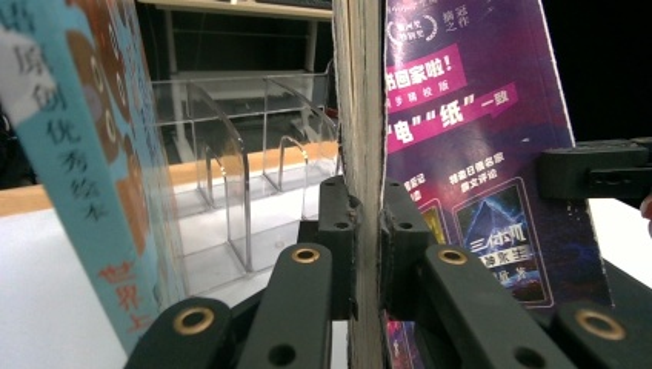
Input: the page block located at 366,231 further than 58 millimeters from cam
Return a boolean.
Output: true
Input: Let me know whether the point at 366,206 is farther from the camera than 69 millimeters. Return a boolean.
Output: true
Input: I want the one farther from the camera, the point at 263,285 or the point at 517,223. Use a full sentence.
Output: In this photo, of the point at 263,285 and the point at 517,223, the more distant one is the point at 263,285.
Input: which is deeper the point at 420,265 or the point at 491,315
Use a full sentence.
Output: Of the two, the point at 420,265 and the point at 491,315, the farther is the point at 420,265.
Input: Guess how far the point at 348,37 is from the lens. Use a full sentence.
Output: The point at 348,37 has a depth from the camera of 85 millimeters.
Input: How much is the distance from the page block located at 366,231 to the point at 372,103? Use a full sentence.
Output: Measured point to point, the page block located at 366,231 and the point at 372,103 are 34 millimeters apart.
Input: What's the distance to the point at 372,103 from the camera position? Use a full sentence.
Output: The camera sees the point at 372,103 at a depth of 87 millimeters.
